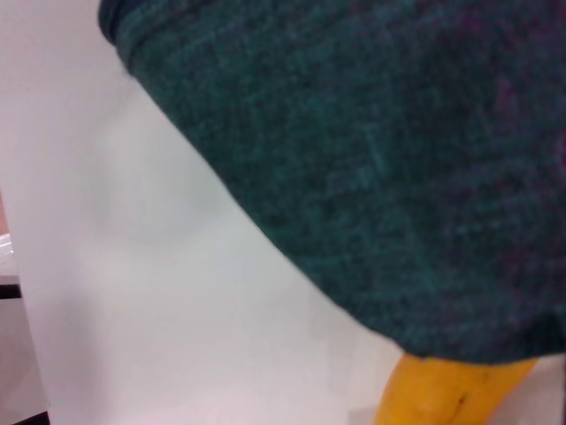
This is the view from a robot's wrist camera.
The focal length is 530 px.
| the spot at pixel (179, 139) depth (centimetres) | 25.9 |
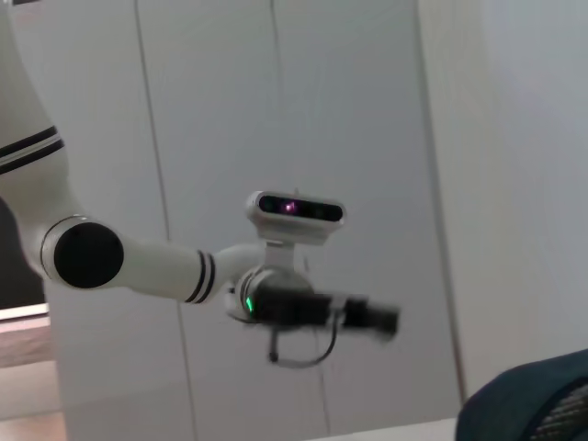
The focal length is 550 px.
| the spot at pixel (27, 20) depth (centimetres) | 151.9 |
